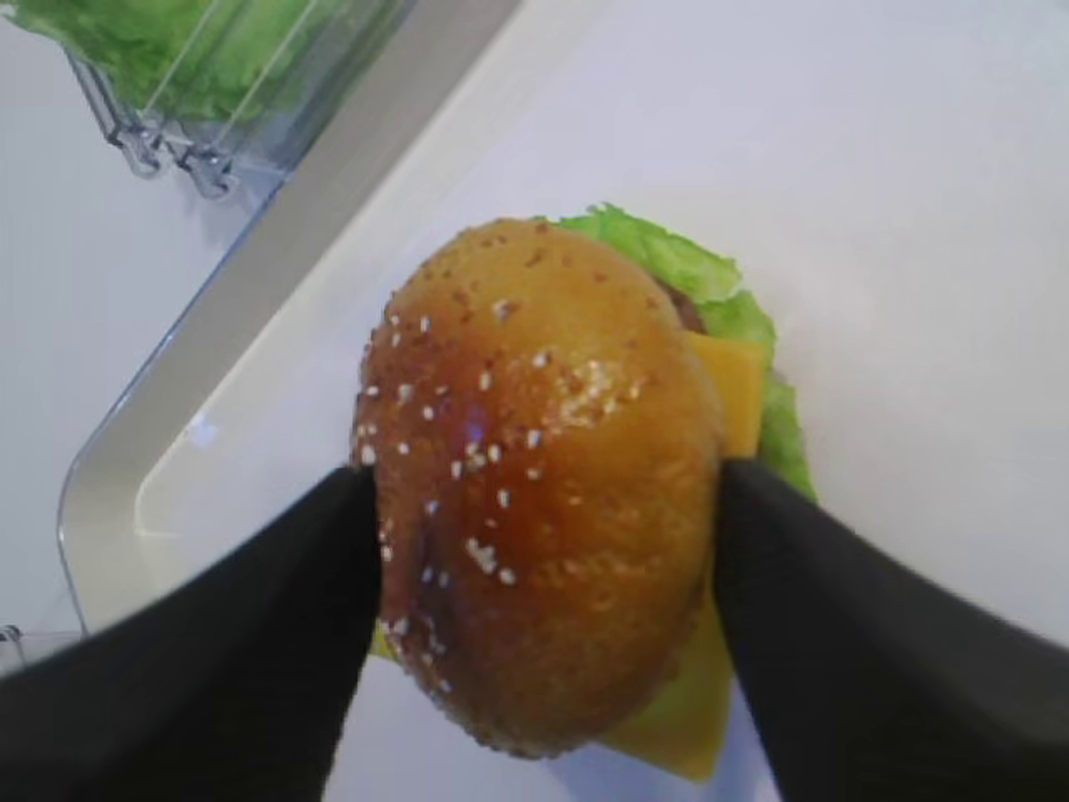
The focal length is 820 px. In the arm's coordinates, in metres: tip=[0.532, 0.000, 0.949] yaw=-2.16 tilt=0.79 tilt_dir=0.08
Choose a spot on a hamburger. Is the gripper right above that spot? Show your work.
Hamburger: pixel (540, 485)
Spot straight below the gripper: (542, 552)
Error right in the picture ≈ 0.008 m
Error up in the picture ≈ 0.009 m
Picture right, in the arm's axes = (cos(yaw), sin(yaw)) = (cos(-2.16), sin(-2.16)) = (-0.556, -0.831)
Picture up, in the arm's axes = (-sin(yaw), cos(yaw)) = (0.831, -0.556)
Move = error right · picture right + error up · picture up = 0.008 · (-0.556, -0.831) + 0.009 · (0.831, -0.556) = (0.003, -0.012) m
Target = tip + move = (0.532, 0.000) + (0.003, -0.012) = (0.535, -0.012) m
Length of the move = √(0.003² + (-0.012)²) = 0.012 m
Lined up (within 0.02 m)? 0.012 < 0.02, so yes
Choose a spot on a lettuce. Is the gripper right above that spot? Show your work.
Lettuce: pixel (712, 286)
Spot straight below the gripper: (542, 552)
Error right in the picture ≈ 0.011 m
Error up in the picture ≈ 0.054 m
Picture right, in the arm's axes = (cos(yaw), sin(yaw)) = (cos(-2.16), sin(-2.16)) = (-0.556, -0.831)
Picture up, in the arm's axes = (-sin(yaw), cos(yaw)) = (0.831, -0.556)
Move = error right · picture right + error up · picture up = 0.011 · (-0.556, -0.831) + 0.054 · (0.831, -0.556) = (0.039, -0.039) m
Target = tip + move = (0.532, 0.000) + (0.039, -0.039) = (0.571, -0.039) m
Length of the move = √(0.039² + (-0.039)²) = 0.055 m
Lined up (within 0.02 m)? 0.055 ≥ 0.02, so no
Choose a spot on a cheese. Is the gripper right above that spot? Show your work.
Cheese: pixel (695, 702)
Spot straight below the gripper: (542, 552)
Error right in the picture ≈ 0.006 m
Error up in the picture ≈ -0.026 m
Picture right, in the arm's axes = (cos(yaw), sin(yaw)) = (cos(-2.16), sin(-2.16)) = (-0.556, -0.831)
Picture up, in the arm's axes = (-sin(yaw), cos(yaw)) = (0.831, -0.556)
Move = error right · picture right + error up · picture up = 0.006 · (-0.556, -0.831) + (-0.026) · (0.831, -0.556) = (-0.025, 0.009) m
Target = tip + move = (0.532, 0.000) + (-0.025, 0.009) = (0.507, 0.009) m
Length of the move = √((-0.025)² + 0.009²) = 0.027 m
Lined up (within 0.02 m)? 0.027 ≥ 0.02, so no
